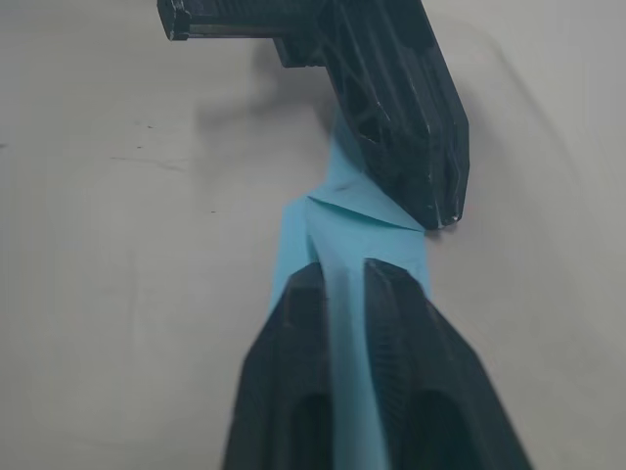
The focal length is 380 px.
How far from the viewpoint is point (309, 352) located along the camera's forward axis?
65mm

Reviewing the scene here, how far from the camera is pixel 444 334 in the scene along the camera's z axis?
0.07 metres

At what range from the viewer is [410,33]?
105 mm

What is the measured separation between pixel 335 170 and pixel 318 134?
1.7cm

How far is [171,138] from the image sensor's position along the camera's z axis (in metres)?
0.12

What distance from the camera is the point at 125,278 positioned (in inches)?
3.76

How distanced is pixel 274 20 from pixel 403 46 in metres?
0.04

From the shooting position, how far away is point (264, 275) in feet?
0.34

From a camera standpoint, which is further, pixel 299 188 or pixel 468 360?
pixel 299 188

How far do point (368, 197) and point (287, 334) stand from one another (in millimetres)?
61

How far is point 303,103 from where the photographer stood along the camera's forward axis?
0.14m

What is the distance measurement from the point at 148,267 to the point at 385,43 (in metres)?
0.09

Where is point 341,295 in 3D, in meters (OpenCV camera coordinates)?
(0.007, 0.016, 0.097)

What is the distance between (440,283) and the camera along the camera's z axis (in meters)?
0.11

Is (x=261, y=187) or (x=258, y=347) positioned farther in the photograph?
(x=261, y=187)

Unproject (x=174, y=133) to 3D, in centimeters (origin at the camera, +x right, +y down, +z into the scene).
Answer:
(-4.5, -3.2, 12.3)

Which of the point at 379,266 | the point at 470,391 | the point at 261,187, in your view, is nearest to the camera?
the point at 470,391

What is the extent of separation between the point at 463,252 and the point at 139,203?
0.318 ft

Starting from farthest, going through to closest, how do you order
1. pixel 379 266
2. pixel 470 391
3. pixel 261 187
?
pixel 261 187, pixel 379 266, pixel 470 391

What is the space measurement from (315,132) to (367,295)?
0.07 m

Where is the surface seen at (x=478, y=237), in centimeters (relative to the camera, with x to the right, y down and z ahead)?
(5.2, 0.2, 12.0)

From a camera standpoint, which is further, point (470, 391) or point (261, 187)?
point (261, 187)

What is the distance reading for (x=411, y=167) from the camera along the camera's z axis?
109mm
